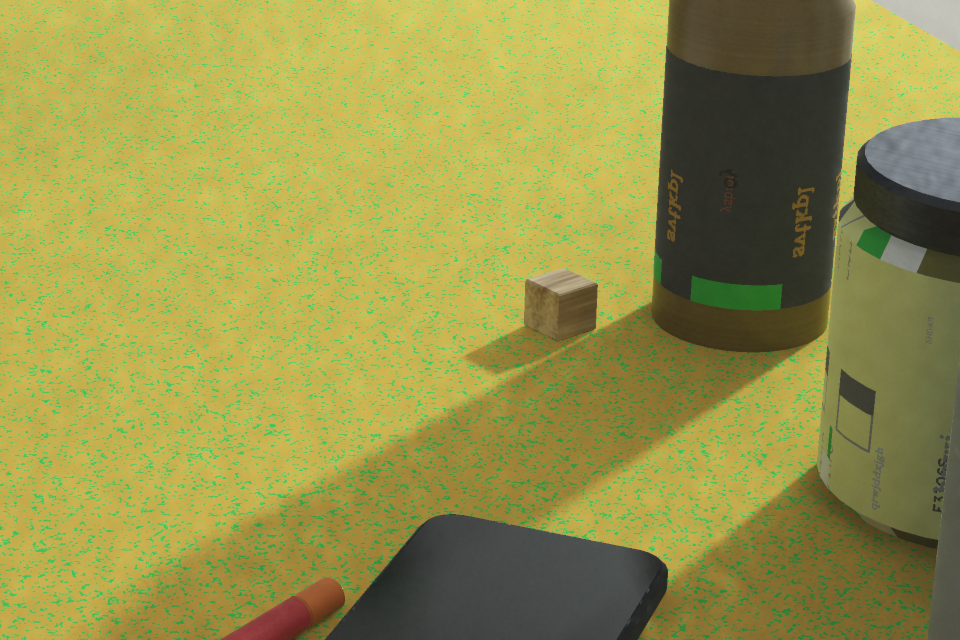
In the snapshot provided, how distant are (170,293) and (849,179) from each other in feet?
0.924

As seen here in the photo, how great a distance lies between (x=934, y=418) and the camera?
2.071 feet

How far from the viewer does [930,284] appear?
61.9cm

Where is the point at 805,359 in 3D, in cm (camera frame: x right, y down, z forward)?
(10.6, 1.3, 76.6)

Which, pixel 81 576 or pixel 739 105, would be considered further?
pixel 739 105

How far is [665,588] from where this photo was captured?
62.2cm

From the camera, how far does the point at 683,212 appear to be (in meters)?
0.763

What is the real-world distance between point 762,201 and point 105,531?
0.779 feet

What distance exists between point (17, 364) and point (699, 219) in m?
0.223

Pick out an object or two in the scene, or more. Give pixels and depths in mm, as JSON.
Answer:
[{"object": "cube", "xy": [560, 304], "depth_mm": 769}]

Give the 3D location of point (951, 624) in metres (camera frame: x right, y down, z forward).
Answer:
(0.096, 0.062, 0.481)

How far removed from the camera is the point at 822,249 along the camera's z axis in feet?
2.519

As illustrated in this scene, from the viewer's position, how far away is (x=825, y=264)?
0.772 metres

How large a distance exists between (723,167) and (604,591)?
187 mm

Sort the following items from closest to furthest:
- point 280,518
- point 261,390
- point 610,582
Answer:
1. point 610,582
2. point 280,518
3. point 261,390

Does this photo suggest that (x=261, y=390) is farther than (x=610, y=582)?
Yes

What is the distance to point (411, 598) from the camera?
0.604 metres

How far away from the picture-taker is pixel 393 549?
2.114 ft
